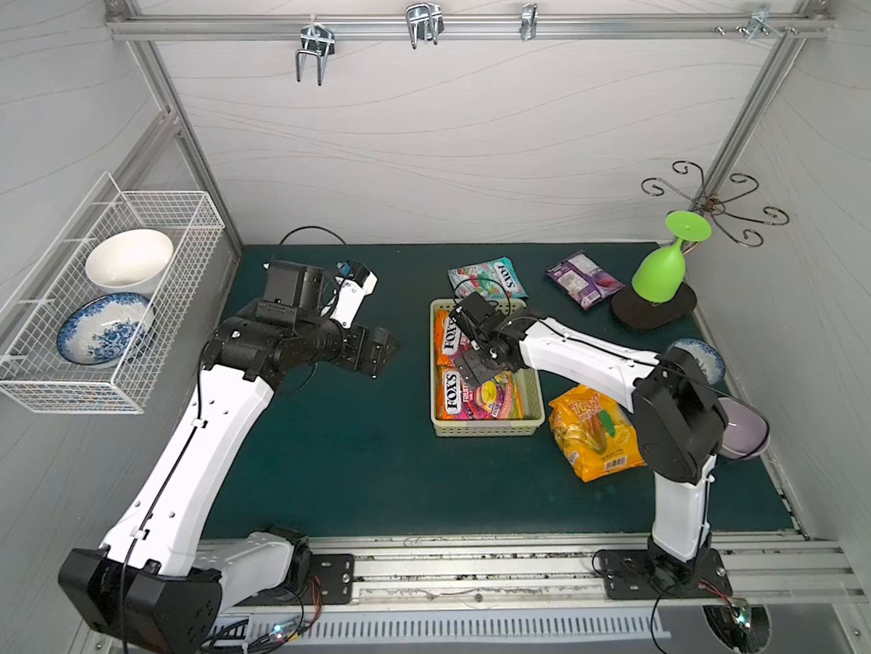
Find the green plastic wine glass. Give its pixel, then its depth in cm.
(659, 276), 87.3 cm
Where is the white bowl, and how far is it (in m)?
(129, 260), 0.780 m
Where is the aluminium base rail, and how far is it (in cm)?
(416, 570), 76.6 cm
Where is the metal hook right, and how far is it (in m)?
(758, 20), 0.794 m
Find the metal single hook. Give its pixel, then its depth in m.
(527, 28), 0.803 m
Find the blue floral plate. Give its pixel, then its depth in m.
(101, 330), 0.662 m
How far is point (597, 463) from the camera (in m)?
0.820
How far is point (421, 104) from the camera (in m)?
0.976
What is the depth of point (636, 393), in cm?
50.4
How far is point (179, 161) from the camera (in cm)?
100.9
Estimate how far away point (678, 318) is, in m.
1.085
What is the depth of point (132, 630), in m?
0.402
